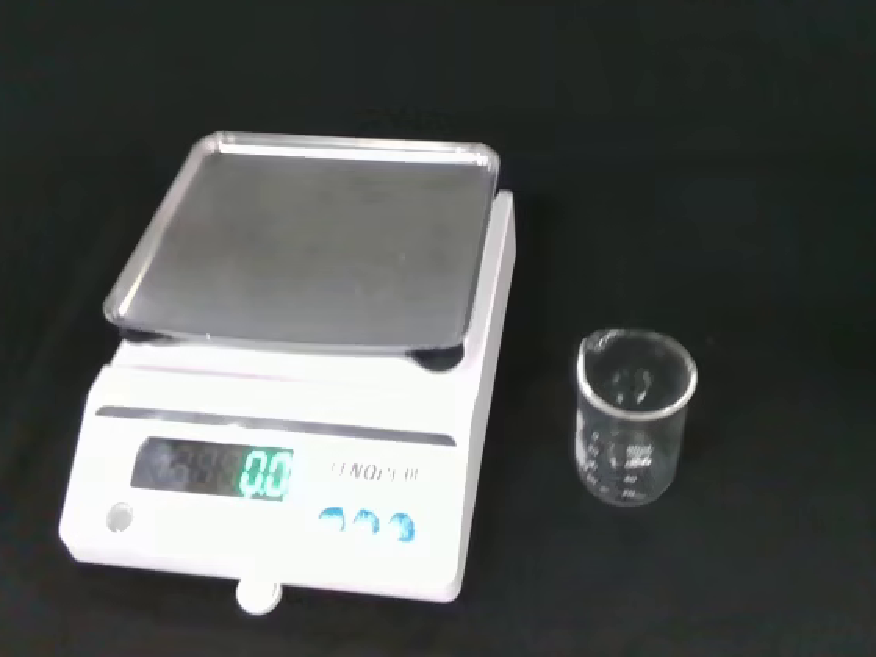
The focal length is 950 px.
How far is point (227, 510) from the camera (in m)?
0.444
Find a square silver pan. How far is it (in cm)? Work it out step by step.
Position in the image: (305, 235)
Opposite edges: (143, 235), (482, 250)
Size in the image = sqrt((482 - 143)^2 + (250 - 235)^2) = 339 px
True size ≈ 18.3 cm
Depth = focal length * true size / size in the image = 950 * 18.3 / 339 = 51.3 cm
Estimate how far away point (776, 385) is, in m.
0.515
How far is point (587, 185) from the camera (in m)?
0.643
